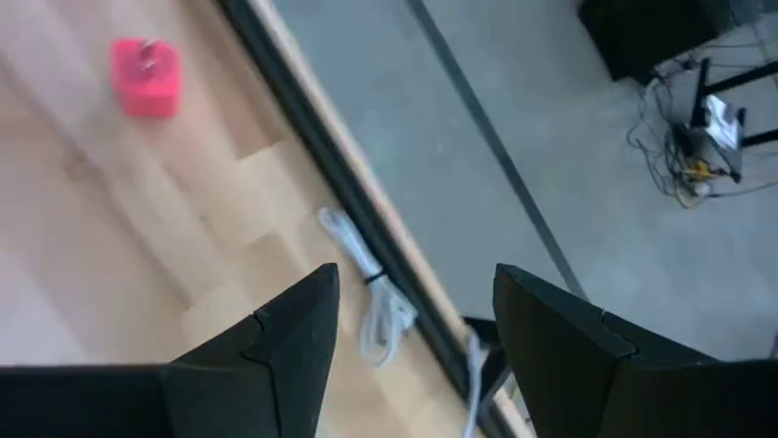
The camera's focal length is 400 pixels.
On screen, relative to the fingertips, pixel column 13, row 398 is lower.
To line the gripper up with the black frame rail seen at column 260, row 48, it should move 11cm left and 7cm up.
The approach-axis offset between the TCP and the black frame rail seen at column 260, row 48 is 22cm.
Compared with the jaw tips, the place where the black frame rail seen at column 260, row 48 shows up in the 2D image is higher.
